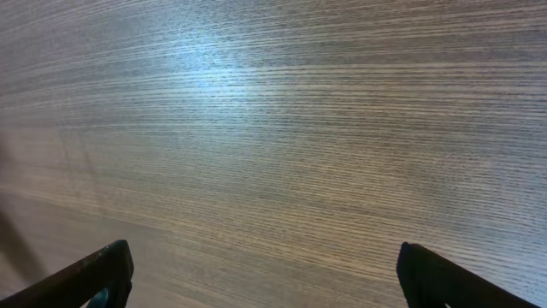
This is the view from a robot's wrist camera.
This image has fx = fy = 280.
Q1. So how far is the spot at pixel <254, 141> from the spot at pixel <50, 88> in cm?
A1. 24.9

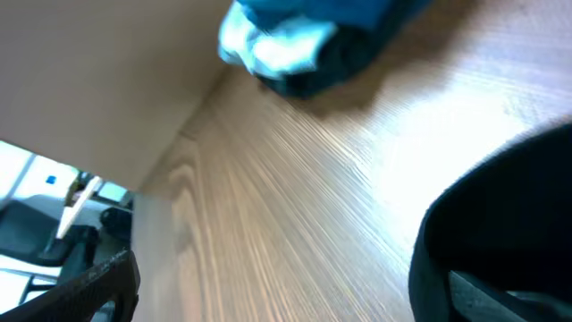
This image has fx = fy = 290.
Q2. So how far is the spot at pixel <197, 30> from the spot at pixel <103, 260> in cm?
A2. 236.7

